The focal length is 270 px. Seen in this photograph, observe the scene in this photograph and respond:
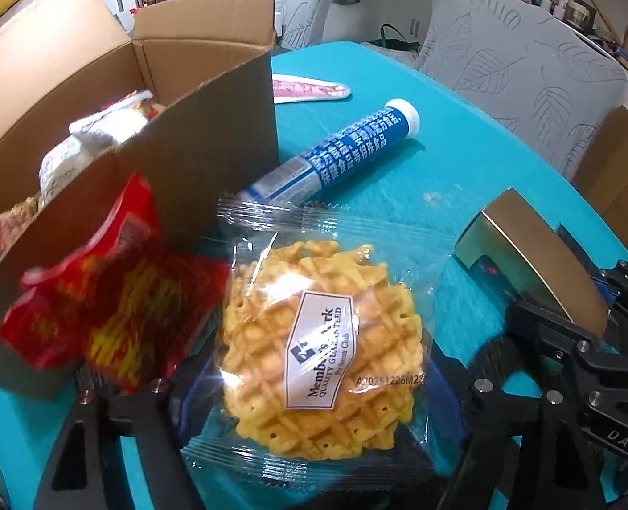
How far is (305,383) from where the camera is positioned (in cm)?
8.2

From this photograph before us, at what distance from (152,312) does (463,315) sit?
150mm

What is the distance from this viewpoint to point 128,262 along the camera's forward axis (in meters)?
0.09

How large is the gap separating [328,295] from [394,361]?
3.4 cm

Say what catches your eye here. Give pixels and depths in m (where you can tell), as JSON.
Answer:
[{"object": "blue tube", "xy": [337, 155], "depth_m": 0.150}, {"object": "cardboard box", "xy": [194, 150], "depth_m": 0.107}, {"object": "clear-wrapped waffle", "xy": [319, 350]}, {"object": "red snack bag", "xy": [110, 306], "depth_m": 0.087}, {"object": "pink packet", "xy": [310, 87], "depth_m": 0.233}]

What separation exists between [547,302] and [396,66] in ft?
0.99

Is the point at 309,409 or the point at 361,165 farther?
the point at 361,165

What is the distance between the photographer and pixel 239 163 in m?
0.14

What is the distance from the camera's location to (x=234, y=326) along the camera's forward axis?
9.4cm

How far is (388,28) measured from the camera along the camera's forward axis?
1375 millimetres

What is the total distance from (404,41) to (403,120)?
1.99 m

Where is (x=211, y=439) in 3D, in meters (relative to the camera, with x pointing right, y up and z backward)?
(-0.042, -0.076, -0.088)

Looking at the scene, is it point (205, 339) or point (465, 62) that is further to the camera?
point (465, 62)

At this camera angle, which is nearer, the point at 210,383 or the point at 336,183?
the point at 210,383

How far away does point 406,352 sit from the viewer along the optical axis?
3.61 inches

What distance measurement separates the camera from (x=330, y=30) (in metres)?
1.43

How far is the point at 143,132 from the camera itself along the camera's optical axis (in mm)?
77

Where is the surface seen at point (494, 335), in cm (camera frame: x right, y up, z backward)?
(9.5, -4.3, -11.8)
